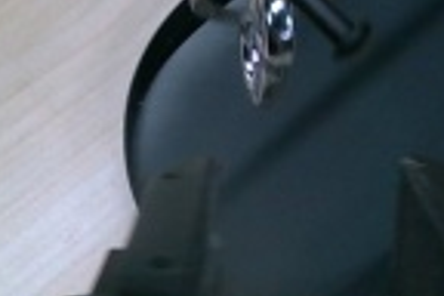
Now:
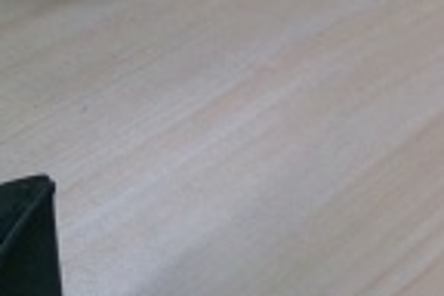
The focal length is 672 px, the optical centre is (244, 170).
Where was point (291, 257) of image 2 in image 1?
out of view
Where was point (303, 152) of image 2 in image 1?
out of view
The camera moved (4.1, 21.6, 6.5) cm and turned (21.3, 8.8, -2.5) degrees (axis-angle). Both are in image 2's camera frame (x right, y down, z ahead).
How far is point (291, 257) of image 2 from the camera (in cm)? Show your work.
Match in image 1: out of view, so can't triangulate
Depth by eye ≈ 15.3 cm
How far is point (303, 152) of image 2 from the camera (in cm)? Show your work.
Match in image 1: out of view, so can't triangulate
Depth by eye ≈ 16.7 cm
